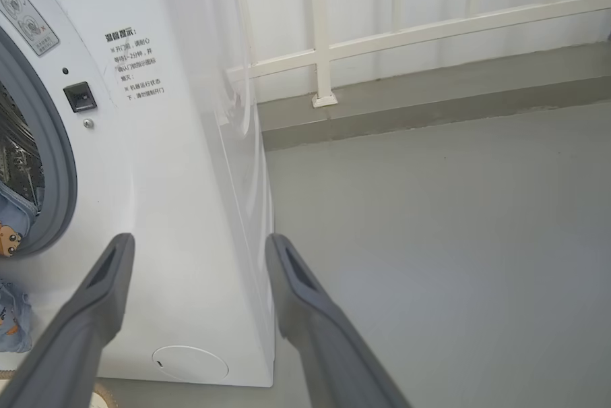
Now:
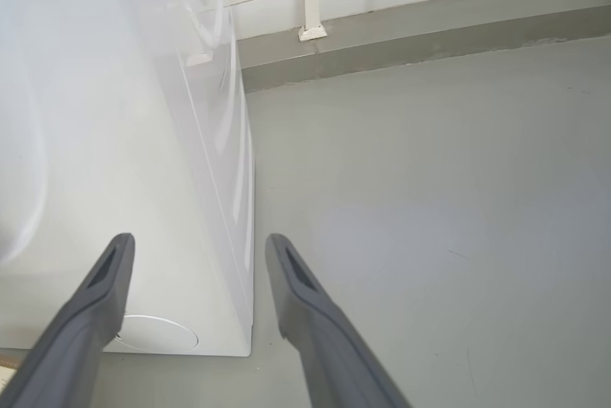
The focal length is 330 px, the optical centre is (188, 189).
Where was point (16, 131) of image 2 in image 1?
[112, 206]
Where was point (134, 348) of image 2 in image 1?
[175, 377]
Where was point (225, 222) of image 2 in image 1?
[254, 273]
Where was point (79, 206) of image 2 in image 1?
[151, 259]
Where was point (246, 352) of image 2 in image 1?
[269, 383]
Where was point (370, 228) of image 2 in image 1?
[377, 279]
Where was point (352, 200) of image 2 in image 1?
[362, 253]
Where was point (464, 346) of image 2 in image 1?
[457, 385]
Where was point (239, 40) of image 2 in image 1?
[260, 105]
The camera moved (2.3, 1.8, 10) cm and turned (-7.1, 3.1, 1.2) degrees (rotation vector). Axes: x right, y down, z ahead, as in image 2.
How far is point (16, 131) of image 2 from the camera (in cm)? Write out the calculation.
Match in image 1: (112, 206)
Lens distortion: small
Corrected for the turn = (112, 206) rotated by (7.1, -3.1, -1.2) degrees = (93, 167)
Shift in x = 93 - 16 = 77 px
Pixels from centre = 93 - 188 = -95 px
Depth = (focal length · move right - pixels from centre · move ahead) / shift = (330 · 2.3 - (-95) · 10) / 77 = (759 - (-950)) / 77 = 1709 / 77 = 22.2 cm
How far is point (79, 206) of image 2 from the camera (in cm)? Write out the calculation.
Match in image 1: (151, 259)
Lens distortion: small
Corrected for the turn = (151, 259) rotated by (7.1, -3.1, -1.2) degrees = (135, 218)
Shift in x = 135 - 79 = 56 px
Pixels from centre = 135 - 188 = -53 px
Depth = (focal length · move right - pixels from centre · move ahead) / shift = (330 · 2.3 - (-53) · 10) / 56 = (759 - (-530)) / 56 = 1289 / 56 = 23.0 cm
